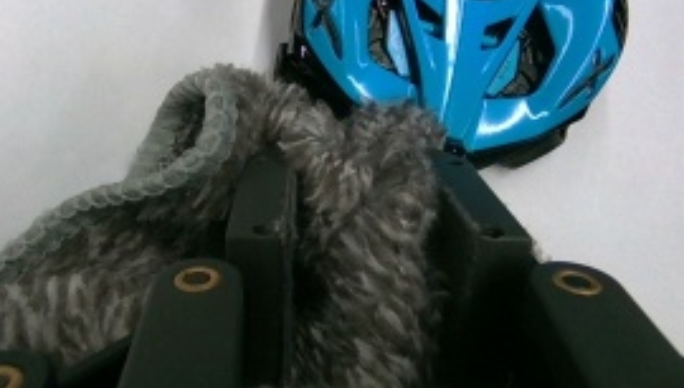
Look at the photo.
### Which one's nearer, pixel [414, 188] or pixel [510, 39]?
pixel [414, 188]

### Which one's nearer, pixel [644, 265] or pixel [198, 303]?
pixel [198, 303]

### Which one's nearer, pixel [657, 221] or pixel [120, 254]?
pixel [120, 254]

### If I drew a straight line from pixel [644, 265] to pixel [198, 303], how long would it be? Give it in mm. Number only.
111

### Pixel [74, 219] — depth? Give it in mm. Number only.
83

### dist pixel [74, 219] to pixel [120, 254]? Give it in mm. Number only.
9

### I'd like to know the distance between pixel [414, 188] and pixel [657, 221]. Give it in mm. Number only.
82

